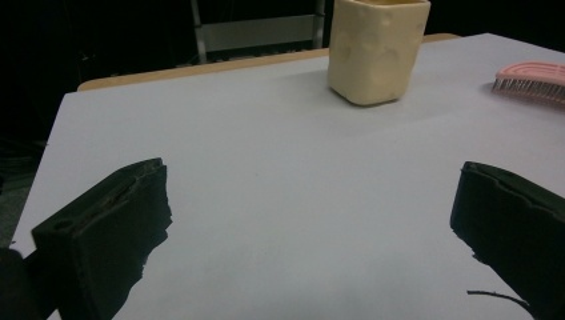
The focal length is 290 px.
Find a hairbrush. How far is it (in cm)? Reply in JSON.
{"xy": [533, 80], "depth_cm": 35.5}
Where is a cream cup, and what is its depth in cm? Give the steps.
Position in the image: (376, 51)
Edge pixels: (329, 53), (416, 53)
Size in pixels = 416 - 329 = 87 px
Physical size: about 9.7 cm
Depth = focal length * physical size / size in pixels = 290 * 9.7 / 87 = 32.3 cm
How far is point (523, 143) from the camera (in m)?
0.293
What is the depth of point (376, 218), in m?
0.212
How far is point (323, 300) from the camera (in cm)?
16.4
